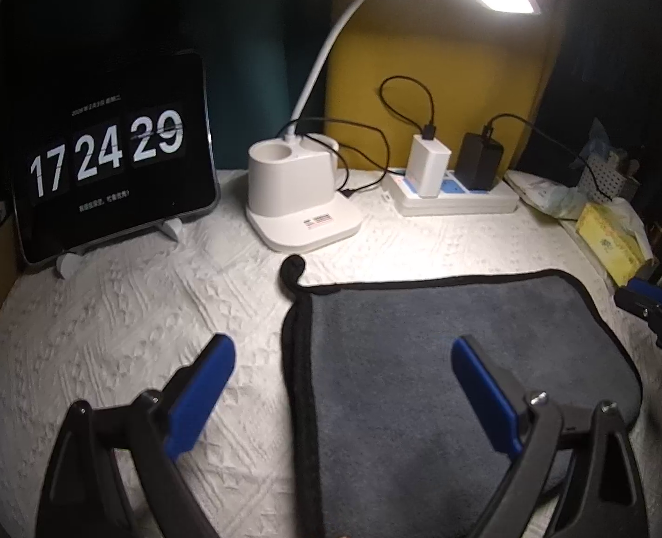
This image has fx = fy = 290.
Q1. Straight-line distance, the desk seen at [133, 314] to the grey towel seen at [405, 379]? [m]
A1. ~0.209 metres

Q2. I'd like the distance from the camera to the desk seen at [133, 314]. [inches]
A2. Roughly 7.4 inches.

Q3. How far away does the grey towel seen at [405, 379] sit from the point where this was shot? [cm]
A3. That's 16.7 centimetres.

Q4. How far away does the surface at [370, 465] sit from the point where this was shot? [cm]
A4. It's about 12.2 centimetres away.

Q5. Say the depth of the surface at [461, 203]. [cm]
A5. It's roughly 31.7 centimetres from the lens.

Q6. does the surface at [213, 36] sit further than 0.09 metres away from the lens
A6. Yes.

